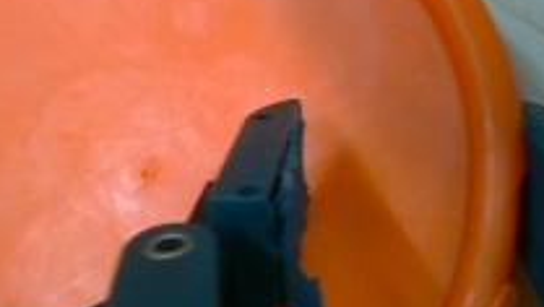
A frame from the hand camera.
How far are the point at pixel (131, 94) and the surface at (292, 92) from each other? Report lengths in inches.
1.4 in
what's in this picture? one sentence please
a dark gripper finger reaches over a smooth, shiny orange surface with a raised, rounded rim on the right.
What's the distance from my viewpoint to the surface at (245, 243)? Report lengths in inches.
2.8 in
From where this photo was taken, how far away is the point at pixel (131, 94)? Report lengths in inches.
4.8 in
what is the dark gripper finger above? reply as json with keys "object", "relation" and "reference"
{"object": "dark gripper finger", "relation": "above", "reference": "orange surface with a raised rim"}
What's the depth to the surface at (381, 157)? Report lengths in inches.
3.8 in
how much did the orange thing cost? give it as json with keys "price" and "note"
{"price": null, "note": "can't tell the price from the photo"}
